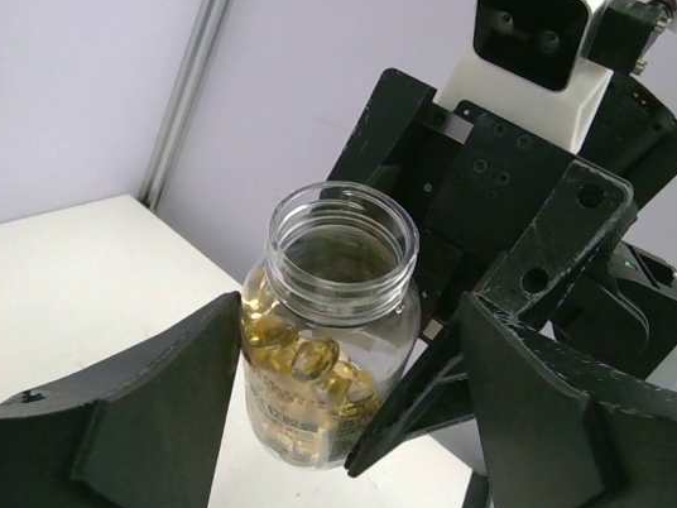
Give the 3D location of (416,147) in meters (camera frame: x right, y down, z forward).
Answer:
(0.032, -0.043, 0.200)

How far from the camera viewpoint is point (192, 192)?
87.0 centimetres

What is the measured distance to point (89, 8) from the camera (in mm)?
583

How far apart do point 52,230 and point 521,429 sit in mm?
746

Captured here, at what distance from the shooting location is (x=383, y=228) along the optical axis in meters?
0.127

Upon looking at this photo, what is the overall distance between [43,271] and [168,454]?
64.0 centimetres

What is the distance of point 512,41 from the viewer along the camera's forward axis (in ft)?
0.578

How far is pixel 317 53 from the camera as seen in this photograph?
2.299 ft

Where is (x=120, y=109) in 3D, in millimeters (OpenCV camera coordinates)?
(-318, -211, 727)

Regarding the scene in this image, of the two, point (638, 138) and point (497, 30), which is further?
point (638, 138)

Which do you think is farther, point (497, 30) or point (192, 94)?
point (192, 94)

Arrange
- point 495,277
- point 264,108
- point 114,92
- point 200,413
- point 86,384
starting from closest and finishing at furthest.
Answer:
point 86,384 → point 200,413 → point 495,277 → point 114,92 → point 264,108

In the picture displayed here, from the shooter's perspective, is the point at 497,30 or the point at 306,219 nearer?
the point at 306,219

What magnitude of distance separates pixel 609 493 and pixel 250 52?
77.7 cm

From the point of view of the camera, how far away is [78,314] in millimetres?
606

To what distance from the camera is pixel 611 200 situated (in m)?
0.155

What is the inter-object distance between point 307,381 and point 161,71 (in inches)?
29.24

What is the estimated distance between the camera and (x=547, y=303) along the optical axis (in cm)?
16.7

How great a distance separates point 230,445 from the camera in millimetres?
560

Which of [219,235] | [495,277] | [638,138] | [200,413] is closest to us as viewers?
[200,413]

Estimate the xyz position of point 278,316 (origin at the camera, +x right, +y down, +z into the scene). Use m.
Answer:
(-0.014, 0.015, 0.121)

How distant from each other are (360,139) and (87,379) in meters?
0.132

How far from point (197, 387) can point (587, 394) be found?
0.077m
